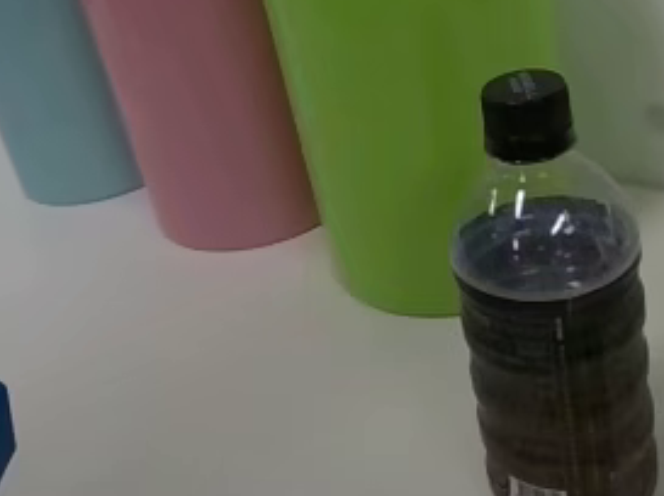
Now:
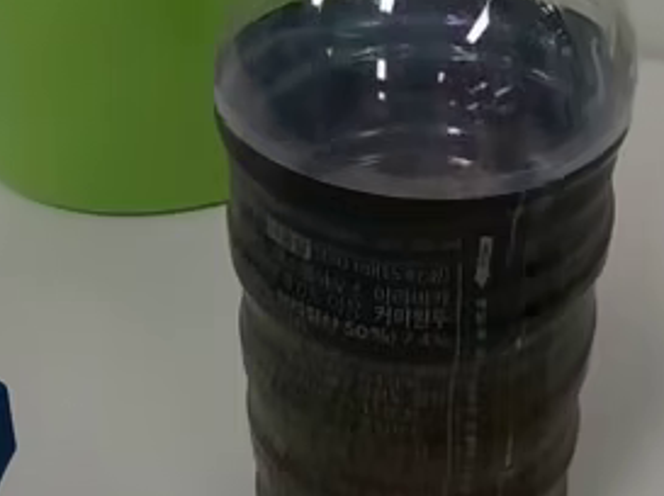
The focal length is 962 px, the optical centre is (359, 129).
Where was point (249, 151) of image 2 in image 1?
[463, 282]
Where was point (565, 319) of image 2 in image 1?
[611, 360]
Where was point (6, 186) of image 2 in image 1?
[356, 297]
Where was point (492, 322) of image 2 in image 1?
[568, 357]
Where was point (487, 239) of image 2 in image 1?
[558, 318]
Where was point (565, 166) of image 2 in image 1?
[592, 289]
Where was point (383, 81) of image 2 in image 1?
[516, 250]
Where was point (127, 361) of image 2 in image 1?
[423, 398]
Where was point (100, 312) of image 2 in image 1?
[409, 371]
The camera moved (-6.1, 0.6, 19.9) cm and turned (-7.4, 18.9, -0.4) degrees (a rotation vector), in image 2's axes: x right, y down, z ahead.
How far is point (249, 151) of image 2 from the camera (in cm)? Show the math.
In image 1: (463, 282)
Lens distortion: small
With the camera's turn undone = (463, 282) rotated by (7.4, -18.9, 0.4) degrees = (141, 157)
Disparity in x = 141 - 249 = -108 px
Pixels from centre = 141 - 359 = -218 px
Depth = (focal length × move right - pixels from centre × move ahead) / disparity = (962 × (-6.1) - (-218) × 19.9) / (-108) = (-5868.2 - (-4338.2)) / (-108) = -1530 / (-108) = 14.2 cm
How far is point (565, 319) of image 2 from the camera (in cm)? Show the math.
In image 1: (611, 360)
Lens distortion: small
With the camera's turn undone = (611, 360) rotated by (7.4, -18.9, 0.4) degrees = (285, 227)
Disparity in x = 285 - 565 = -280 px
Pixels from centre = 285 - 359 = -74 px
Depth = (focal length × move right - pixels from centre × move ahead) / disparity = (962 × (-6.1) - (-74) × 19.9) / (-280) = (-5868.2 - (-1472.6)) / (-280) = -4395.6 / (-280) = 15.7 cm
